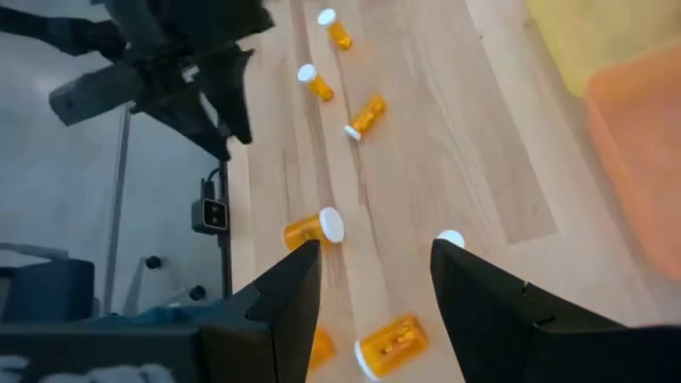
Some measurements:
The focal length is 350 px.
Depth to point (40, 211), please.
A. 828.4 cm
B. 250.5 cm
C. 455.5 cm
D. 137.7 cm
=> B. 250.5 cm
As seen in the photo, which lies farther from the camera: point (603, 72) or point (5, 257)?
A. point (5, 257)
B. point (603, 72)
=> A. point (5, 257)
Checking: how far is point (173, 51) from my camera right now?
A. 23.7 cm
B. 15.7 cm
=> A. 23.7 cm
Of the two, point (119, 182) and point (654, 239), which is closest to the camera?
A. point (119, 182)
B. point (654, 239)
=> B. point (654, 239)
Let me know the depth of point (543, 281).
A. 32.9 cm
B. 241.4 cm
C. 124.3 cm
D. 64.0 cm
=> A. 32.9 cm
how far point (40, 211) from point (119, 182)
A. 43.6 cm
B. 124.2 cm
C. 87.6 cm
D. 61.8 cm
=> C. 87.6 cm
